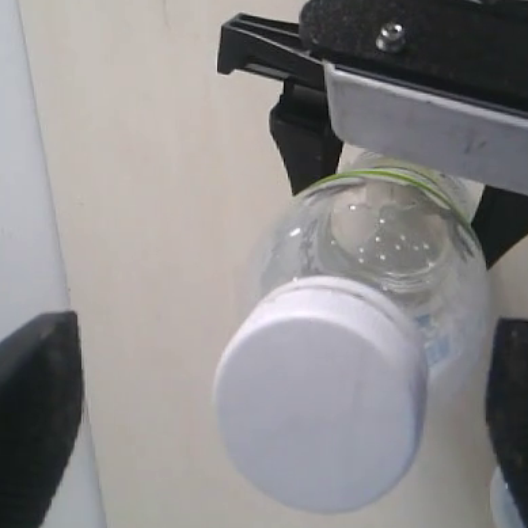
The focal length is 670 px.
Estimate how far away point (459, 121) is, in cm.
16.0
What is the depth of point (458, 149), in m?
0.166
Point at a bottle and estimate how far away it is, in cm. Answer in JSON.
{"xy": [367, 322], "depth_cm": 11.9}
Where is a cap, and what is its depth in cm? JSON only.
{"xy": [319, 399], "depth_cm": 12.0}
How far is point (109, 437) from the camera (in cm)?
47.1
